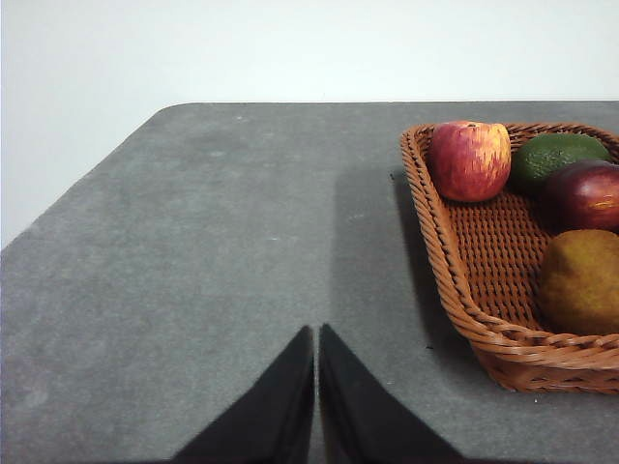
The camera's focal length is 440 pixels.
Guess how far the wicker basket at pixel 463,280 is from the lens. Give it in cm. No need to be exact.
23 centimetres
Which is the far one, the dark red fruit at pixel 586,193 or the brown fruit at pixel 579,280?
the dark red fruit
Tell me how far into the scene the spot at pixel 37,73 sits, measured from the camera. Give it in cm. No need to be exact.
69 centimetres
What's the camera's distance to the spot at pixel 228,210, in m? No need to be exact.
0.42 metres
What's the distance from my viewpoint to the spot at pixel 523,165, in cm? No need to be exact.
39 centimetres
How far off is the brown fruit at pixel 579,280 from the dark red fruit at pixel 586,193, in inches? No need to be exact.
4 inches
